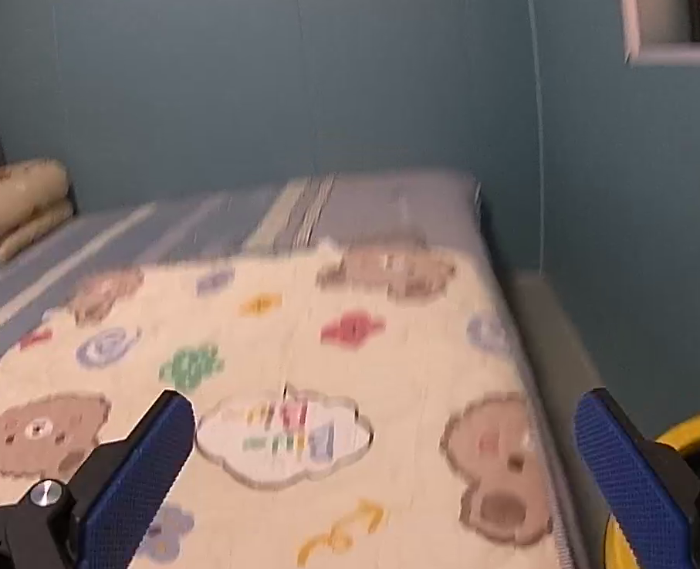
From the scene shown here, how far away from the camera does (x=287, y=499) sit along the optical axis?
39.2 cm

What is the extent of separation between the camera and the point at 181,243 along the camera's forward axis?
1319 millimetres

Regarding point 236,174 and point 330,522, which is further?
point 236,174

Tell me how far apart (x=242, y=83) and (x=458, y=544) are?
177.2 centimetres

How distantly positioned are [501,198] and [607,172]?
72.2 cm

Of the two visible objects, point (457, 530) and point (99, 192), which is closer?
point (457, 530)

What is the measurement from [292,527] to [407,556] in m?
0.103

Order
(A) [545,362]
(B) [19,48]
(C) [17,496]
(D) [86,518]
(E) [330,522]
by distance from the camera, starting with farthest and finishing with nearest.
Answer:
(B) [19,48]
(A) [545,362]
(C) [17,496]
(E) [330,522]
(D) [86,518]

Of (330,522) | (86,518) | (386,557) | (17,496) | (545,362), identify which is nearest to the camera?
(86,518)

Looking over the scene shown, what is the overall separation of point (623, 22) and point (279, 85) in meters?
1.270

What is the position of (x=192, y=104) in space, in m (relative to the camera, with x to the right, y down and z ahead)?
(-0.653, -0.721, 1.763)

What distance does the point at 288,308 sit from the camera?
71.3 centimetres

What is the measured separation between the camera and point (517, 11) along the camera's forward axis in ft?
4.724

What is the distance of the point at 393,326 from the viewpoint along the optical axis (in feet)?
2.035

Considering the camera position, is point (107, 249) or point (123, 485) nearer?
point (123, 485)

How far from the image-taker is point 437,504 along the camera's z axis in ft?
1.159

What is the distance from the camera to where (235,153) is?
1827 millimetres

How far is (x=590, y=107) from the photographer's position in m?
1.080

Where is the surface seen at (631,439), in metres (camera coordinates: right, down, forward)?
(0.060, 0.034, 0.085)

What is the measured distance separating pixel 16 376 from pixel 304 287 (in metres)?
0.521

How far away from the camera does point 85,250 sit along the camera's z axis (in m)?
1.420

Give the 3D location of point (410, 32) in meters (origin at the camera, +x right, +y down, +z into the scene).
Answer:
(0.207, -0.915, 1.542)

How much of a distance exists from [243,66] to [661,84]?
148.7 centimetres
